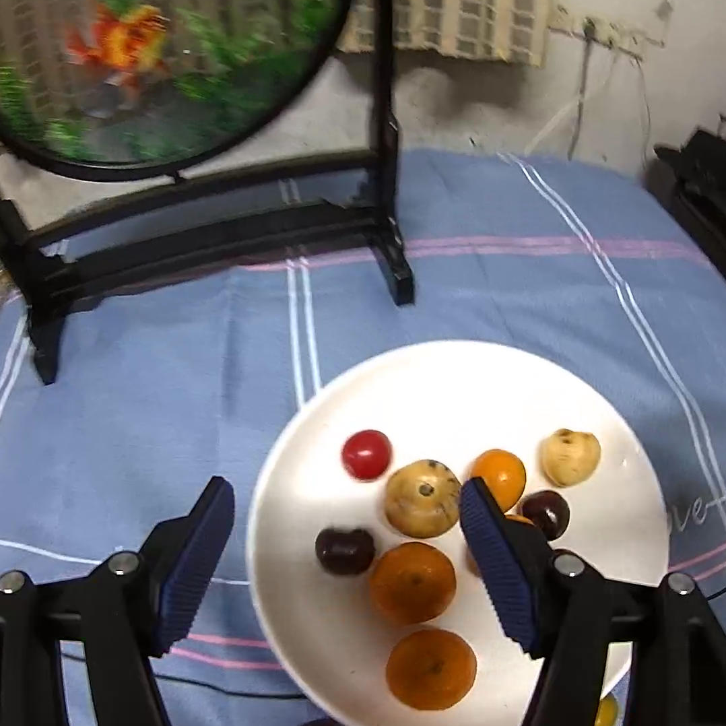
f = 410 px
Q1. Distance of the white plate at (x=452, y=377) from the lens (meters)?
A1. 0.273

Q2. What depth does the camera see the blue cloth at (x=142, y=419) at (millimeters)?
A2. 282

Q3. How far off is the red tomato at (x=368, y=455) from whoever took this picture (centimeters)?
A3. 23.4

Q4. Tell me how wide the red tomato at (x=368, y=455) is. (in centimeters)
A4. 3.0

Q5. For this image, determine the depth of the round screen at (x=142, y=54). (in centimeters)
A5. 19.5

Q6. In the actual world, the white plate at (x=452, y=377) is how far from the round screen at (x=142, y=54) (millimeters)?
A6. 317

